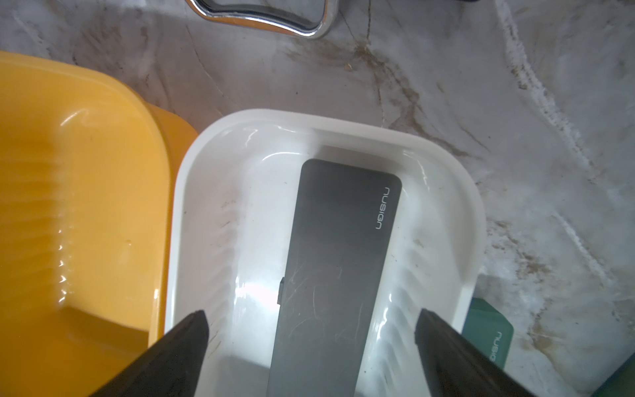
Q1. What forward distance along the tool axis separates the fingertips from the yellow tub at <68, 205> (mm)?
A1. 111 mm.

Q2. How far sideways must you move the gripper to be aligned with the yellow tub at <68, 205> (mm)?
A2. Left 222 mm.

